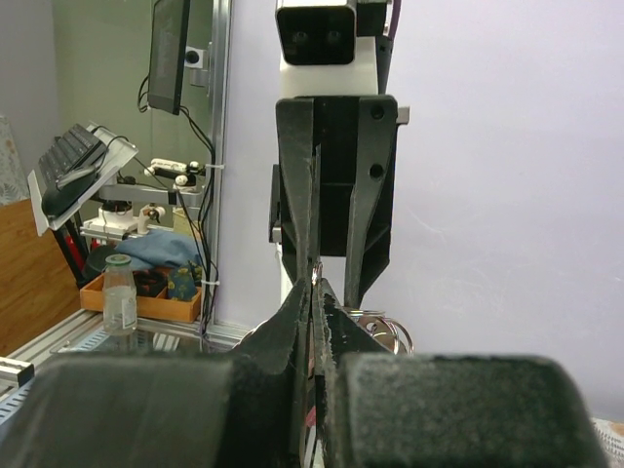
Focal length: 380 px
[INFO] direct distance the surface at (311,86)–the surface at (445,348) (inches): 30
[INFO] the surface at (311,86) depth value (inches): 9
[INFO] the surface at (371,169) depth from viewpoint (inches): 8
[INFO] the surface at (577,72) z-depth (inches): 26
[INFO] measured distance the surface at (62,30) to the surface at (577,72) (inches): 108
